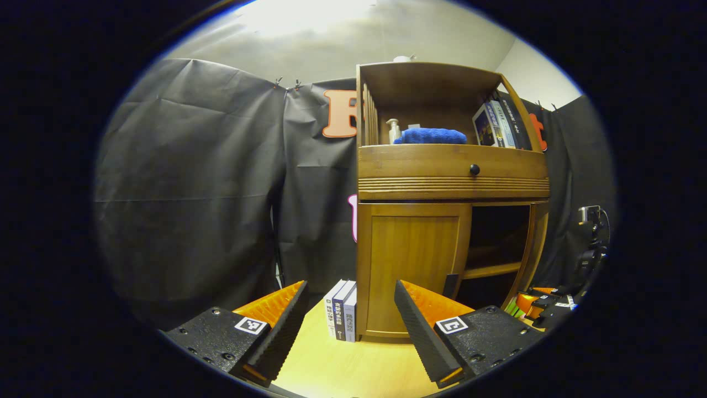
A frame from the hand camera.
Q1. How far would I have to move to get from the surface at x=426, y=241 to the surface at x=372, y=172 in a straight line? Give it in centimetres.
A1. They're about 21.5 centimetres apart.

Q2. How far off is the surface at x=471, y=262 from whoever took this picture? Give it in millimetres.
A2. 409 millimetres.

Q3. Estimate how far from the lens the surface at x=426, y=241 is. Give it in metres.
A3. Close to 0.362 metres.

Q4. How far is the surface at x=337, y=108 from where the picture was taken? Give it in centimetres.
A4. The depth is 80.1 centimetres.

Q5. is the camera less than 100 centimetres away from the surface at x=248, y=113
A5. yes

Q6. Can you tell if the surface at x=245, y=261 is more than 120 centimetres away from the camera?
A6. no

